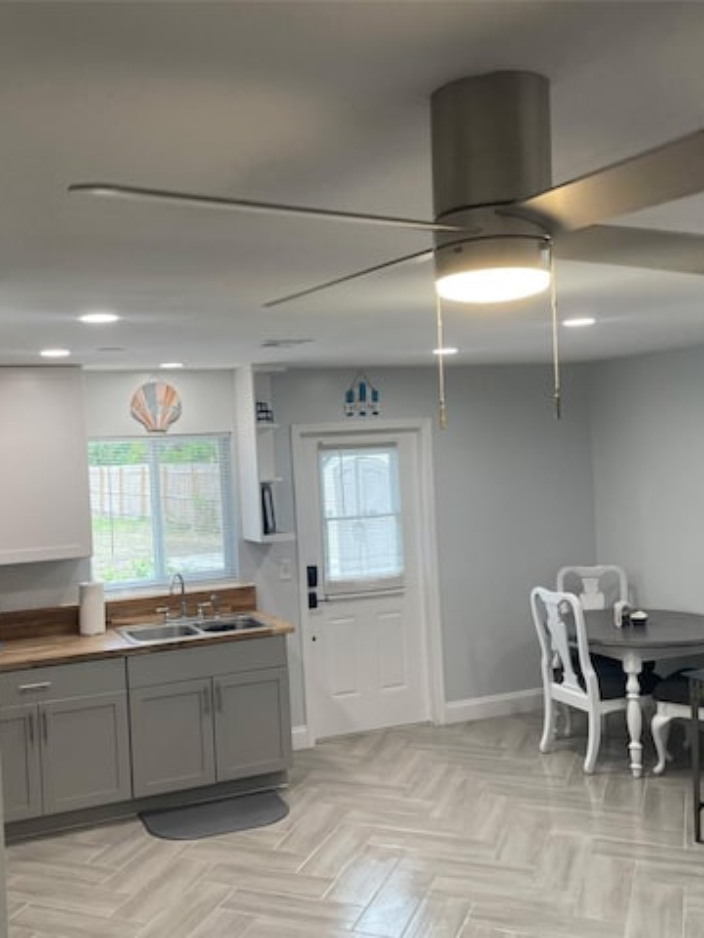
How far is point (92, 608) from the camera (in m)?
5.137
